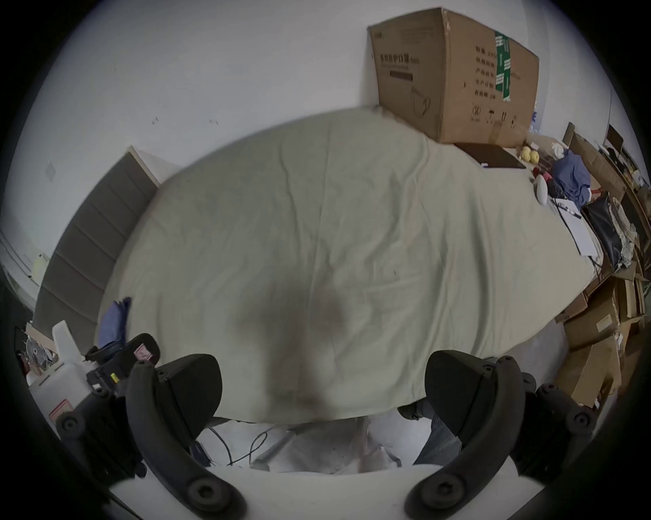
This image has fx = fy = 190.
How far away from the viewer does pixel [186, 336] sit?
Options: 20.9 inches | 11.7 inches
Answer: 11.7 inches
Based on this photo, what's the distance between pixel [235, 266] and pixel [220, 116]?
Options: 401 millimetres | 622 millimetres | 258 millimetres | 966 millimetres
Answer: 966 millimetres
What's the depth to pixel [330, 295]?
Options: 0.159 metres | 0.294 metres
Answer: 0.294 metres
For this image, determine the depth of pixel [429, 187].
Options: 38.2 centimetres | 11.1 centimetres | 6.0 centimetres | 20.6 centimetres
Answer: 38.2 centimetres
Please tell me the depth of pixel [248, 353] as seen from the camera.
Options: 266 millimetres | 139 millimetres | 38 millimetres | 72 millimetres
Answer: 266 millimetres
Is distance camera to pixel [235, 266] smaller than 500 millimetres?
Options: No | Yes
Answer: Yes
